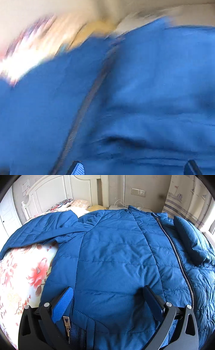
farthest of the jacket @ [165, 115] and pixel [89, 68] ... Pixel [89, 68]
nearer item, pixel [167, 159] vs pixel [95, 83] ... Pixel [167, 159]
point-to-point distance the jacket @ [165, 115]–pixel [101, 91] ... 4.0 inches
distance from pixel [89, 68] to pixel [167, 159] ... 8.2 inches
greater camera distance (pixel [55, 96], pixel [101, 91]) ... Pixel [55, 96]
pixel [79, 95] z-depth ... 10.1 inches
